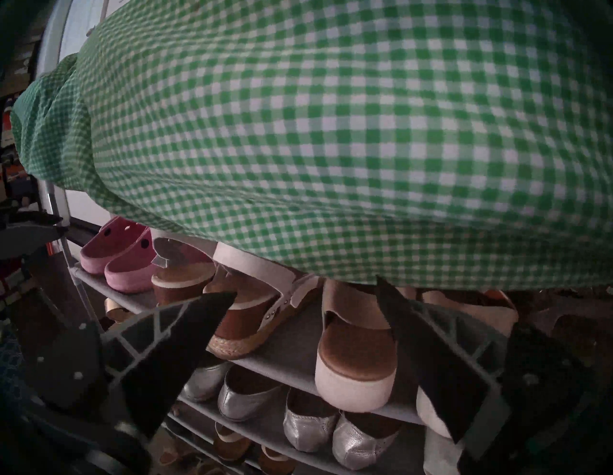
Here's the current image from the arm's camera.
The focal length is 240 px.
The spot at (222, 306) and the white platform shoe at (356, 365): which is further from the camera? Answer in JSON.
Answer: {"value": "white platform shoe at (356, 365)"}
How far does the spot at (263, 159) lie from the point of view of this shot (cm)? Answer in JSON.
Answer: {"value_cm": 8}
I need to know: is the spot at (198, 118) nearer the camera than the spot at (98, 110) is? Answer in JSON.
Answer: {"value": true}
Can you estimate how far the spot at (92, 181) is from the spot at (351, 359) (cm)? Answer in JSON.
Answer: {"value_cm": 23}
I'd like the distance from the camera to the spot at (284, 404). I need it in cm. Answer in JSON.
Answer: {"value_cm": 33}
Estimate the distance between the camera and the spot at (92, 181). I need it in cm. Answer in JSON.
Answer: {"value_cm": 14}
